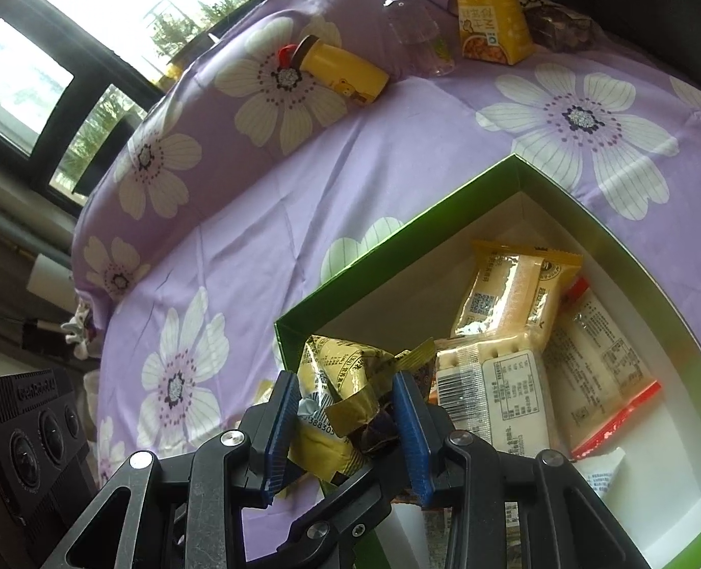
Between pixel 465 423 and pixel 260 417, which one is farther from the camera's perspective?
pixel 465 423

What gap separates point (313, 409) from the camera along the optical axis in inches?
4.30

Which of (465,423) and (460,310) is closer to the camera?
(465,423)

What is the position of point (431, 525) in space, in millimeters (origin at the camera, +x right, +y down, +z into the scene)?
(52, 151, 151)

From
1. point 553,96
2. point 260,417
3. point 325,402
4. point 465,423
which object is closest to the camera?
point 260,417

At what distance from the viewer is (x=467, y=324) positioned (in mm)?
184

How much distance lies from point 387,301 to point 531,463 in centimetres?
18.1

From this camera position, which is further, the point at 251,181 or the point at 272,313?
the point at 251,181

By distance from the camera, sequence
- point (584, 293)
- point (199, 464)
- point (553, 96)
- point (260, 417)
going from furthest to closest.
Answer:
point (553, 96)
point (584, 293)
point (260, 417)
point (199, 464)

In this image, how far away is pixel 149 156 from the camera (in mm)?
467

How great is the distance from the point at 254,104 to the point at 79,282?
0.66 meters

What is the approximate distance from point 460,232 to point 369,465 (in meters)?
0.17

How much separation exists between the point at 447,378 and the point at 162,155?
0.58 m

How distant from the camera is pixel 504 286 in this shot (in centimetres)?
17.7

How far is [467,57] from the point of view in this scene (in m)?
0.36

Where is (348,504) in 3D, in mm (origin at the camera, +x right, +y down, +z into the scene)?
(0, 72, 85)

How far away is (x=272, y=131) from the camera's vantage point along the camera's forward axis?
0.47 metres

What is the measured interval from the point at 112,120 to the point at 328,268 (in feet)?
4.25

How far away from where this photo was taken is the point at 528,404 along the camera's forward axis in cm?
12.4

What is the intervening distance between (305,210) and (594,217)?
0.30 meters

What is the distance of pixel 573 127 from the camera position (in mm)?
239

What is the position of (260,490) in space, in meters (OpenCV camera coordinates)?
(-0.022, 0.051, 0.064)

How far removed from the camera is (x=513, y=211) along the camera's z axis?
0.684ft
